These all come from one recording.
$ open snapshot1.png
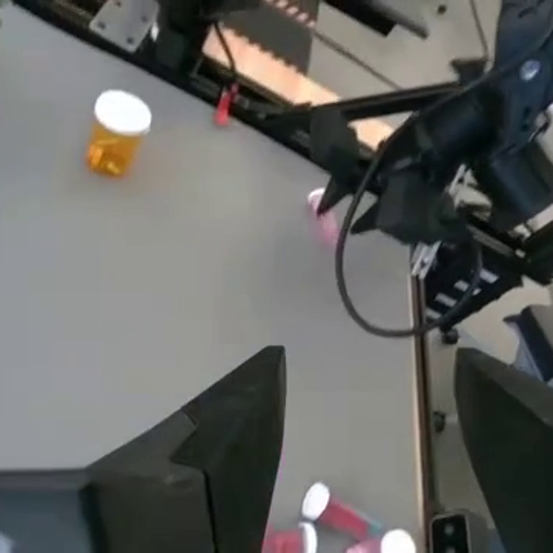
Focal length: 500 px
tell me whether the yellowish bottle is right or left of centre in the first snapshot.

Left

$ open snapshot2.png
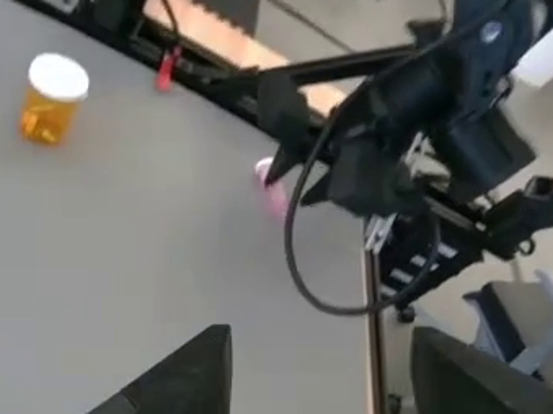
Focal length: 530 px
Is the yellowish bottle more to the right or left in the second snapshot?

Left

